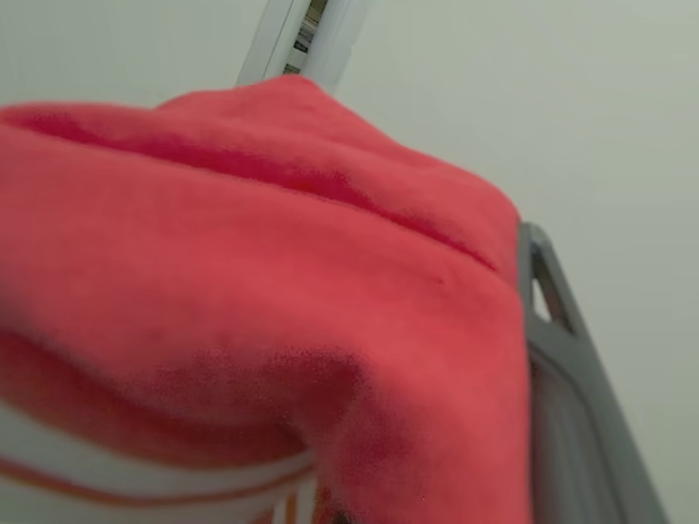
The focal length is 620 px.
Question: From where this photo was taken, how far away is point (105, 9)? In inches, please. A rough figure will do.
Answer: 20 in

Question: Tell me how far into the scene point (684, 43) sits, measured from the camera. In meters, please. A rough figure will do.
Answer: 0.59 m

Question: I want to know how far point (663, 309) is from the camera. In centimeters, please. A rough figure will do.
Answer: 69 cm

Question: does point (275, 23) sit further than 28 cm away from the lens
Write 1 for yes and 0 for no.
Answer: 1

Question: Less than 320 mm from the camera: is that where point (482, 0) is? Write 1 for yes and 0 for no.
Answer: 0

